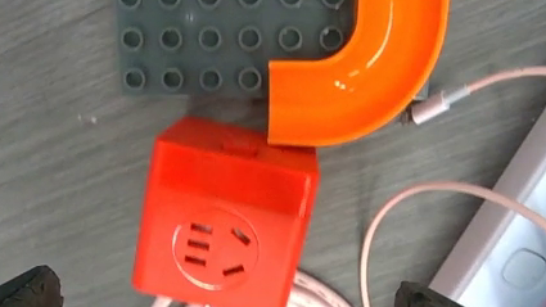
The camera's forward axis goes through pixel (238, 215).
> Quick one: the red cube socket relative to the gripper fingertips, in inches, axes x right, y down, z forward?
(0.0, -1.0, 1.7)
